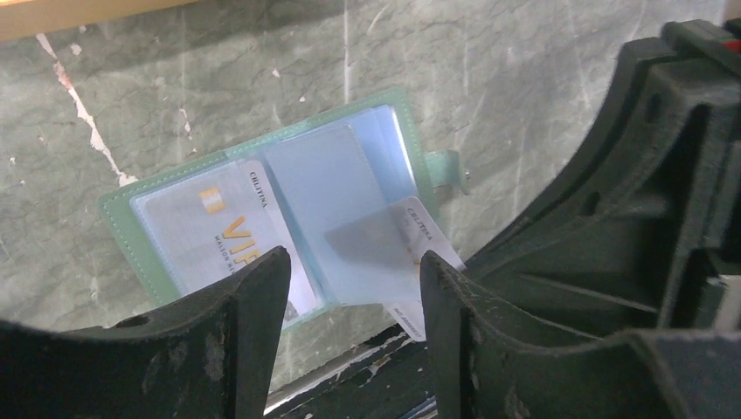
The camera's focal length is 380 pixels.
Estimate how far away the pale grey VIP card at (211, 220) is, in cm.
16.8
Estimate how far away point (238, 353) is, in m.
0.091
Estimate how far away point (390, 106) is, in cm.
20.4
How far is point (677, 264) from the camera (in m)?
0.113
